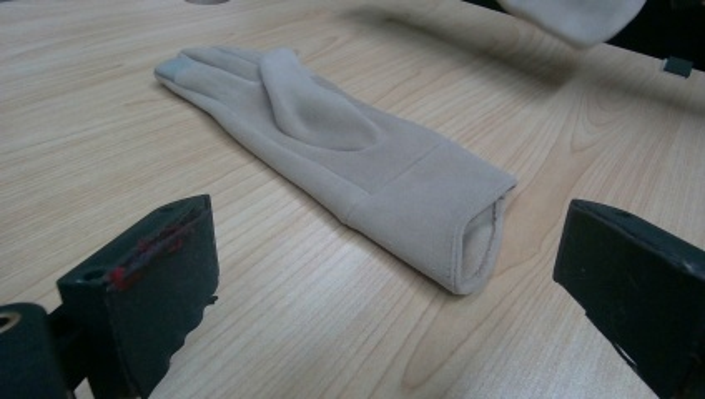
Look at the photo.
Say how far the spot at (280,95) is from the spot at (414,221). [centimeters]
Approximately 11.1 centimeters
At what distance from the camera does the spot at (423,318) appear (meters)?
Approximately 0.134 meters
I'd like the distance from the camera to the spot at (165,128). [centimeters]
Approximately 20.8 centimeters
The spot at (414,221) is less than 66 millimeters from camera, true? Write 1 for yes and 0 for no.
0
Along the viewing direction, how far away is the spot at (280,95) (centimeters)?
Approximately 21.2 centimeters
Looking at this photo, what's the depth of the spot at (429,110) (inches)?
Approximately 9.7 inches
